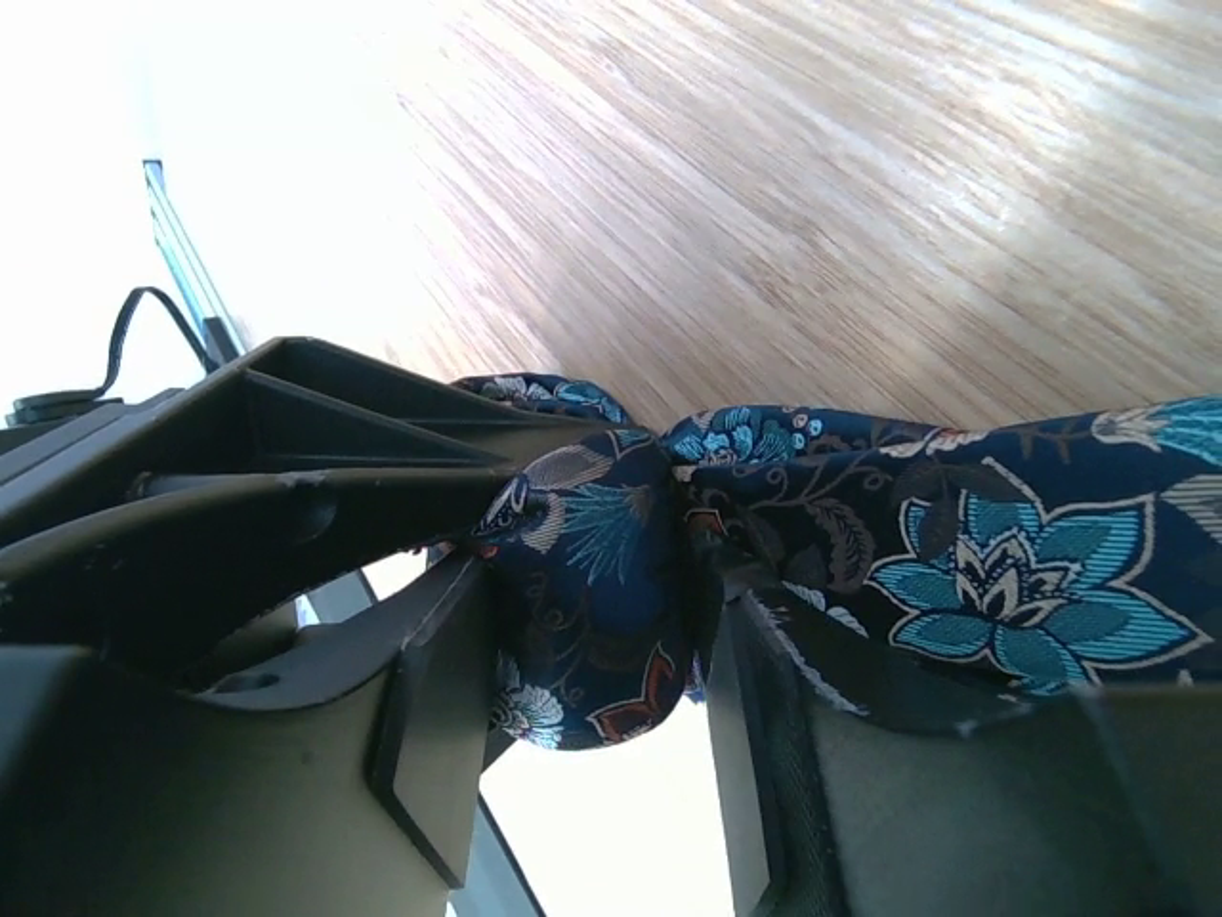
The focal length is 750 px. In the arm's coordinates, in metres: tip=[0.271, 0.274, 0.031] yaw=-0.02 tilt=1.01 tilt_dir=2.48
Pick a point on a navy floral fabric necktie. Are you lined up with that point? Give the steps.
Navy floral fabric necktie: at (948, 577)
Going straight down, the gripper lands at: (679, 520)
Offset right in the image ~ 0.065 m
Offset up in the image ~ 0.017 m (measured parallel to the ground, though from here the point appears below the landing spot)
Image right, in the arm's axes = (cos(yaw), sin(yaw)) = (cos(-0.02), sin(-0.02)) = (1.000, -0.020)
Image up, in the arm's axes = (-sin(yaw), cos(yaw)) = (0.020, 1.000)
Move = offset right * image right + offset up * image up = 0.065 * (1.000, -0.020) + 0.017 * (0.020, 1.000) = (0.065, 0.016) m
New position = tip + move = (0.271, 0.274) + (0.065, 0.016) = (0.336, 0.290) m
Length of the move = sqrt(0.065**2 + 0.016**2) = 0.067 m
Lined up (within 0.02 m)? 0.067 >= 0.02, so no
